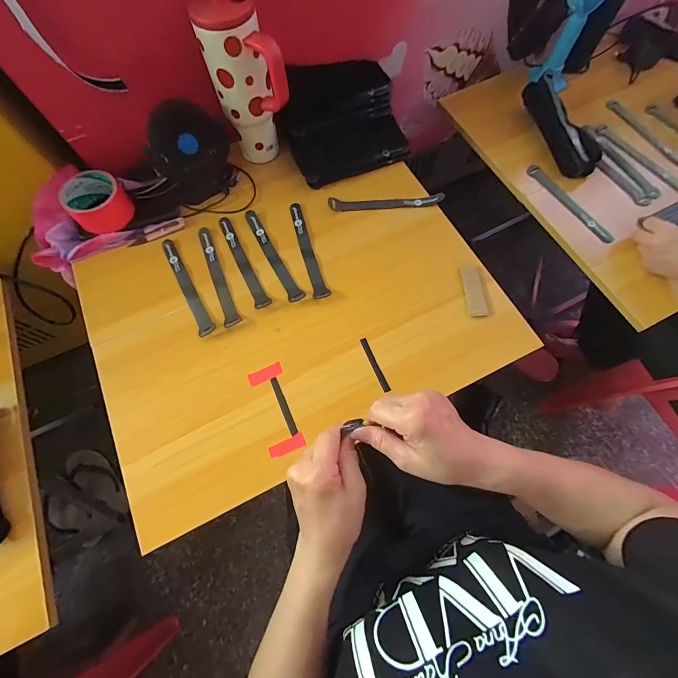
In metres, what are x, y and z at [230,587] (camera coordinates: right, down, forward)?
(-0.287, 0.655, 0.865)

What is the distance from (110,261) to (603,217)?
88.1 cm

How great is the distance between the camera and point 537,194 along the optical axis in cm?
61.2

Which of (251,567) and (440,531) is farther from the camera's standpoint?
(251,567)

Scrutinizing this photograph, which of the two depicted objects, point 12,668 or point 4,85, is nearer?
point 4,85

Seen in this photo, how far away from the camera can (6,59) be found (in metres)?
0.431

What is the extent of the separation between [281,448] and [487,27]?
2.849 feet

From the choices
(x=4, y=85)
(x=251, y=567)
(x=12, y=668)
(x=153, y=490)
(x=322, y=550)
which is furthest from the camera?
(x=251, y=567)

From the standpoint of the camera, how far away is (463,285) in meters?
0.508

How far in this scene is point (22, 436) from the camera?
498 millimetres

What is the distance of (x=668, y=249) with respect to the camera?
51.7 centimetres

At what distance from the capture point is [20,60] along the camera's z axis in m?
0.438

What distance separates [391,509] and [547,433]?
726mm

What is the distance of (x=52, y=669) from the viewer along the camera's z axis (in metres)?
0.798

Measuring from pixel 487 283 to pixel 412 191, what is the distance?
0.217 meters

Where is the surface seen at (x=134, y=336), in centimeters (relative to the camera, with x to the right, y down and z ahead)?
(-29.4, -0.3, 47.1)

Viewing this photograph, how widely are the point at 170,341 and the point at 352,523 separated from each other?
1.158 feet

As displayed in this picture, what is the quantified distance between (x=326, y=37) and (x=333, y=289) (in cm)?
41.7

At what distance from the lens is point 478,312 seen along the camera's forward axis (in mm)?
491

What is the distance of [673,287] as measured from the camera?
1.734 ft

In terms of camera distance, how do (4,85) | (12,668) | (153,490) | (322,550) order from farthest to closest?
(12,668) > (4,85) > (153,490) > (322,550)

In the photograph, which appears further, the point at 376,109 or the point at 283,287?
the point at 376,109

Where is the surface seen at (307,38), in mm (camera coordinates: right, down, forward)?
(-50, -480, 525)
